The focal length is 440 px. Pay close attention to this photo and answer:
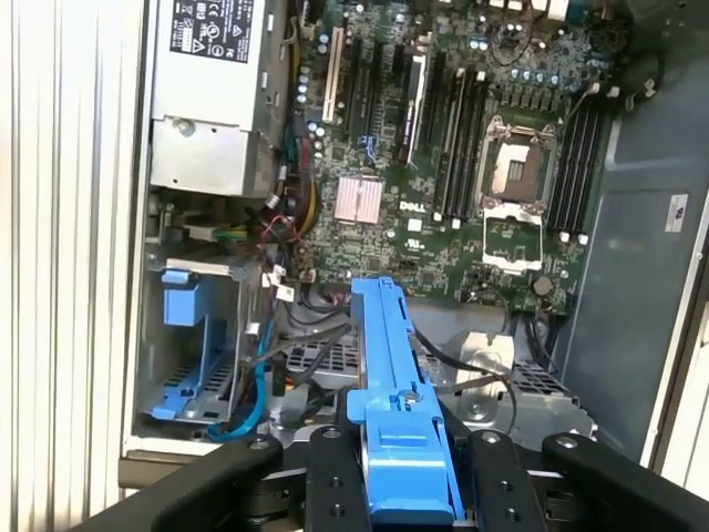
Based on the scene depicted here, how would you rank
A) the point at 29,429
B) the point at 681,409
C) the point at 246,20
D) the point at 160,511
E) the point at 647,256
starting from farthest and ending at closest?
the point at 647,256, the point at 681,409, the point at 29,429, the point at 246,20, the point at 160,511

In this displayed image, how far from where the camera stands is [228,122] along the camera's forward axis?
29.4cm

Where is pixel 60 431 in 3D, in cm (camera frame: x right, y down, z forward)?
(-21.2, 11.5, 31.3)

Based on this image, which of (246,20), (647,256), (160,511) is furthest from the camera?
(647,256)

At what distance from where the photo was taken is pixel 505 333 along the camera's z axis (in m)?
0.504

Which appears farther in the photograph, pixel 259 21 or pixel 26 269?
pixel 26 269

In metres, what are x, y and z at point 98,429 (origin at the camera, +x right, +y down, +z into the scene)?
(-0.186, 0.114, 0.316)

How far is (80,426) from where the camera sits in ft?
1.030

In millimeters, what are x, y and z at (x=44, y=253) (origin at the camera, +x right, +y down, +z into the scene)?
(-341, -21, 479)

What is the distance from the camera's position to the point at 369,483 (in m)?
0.096

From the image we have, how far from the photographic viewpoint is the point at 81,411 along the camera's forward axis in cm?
31.2

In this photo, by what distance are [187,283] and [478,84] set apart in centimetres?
33.2

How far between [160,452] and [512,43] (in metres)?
0.478

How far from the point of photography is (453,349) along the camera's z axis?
413 millimetres

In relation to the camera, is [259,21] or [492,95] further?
[492,95]

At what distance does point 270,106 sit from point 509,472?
331mm

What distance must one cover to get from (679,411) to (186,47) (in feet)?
1.462

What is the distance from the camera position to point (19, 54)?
44.4 centimetres

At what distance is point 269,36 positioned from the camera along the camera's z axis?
31.2 centimetres

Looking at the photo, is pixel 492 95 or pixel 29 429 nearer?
pixel 29 429

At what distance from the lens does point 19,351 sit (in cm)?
31.2

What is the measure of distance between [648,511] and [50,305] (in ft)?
1.850

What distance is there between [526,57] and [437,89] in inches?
3.81
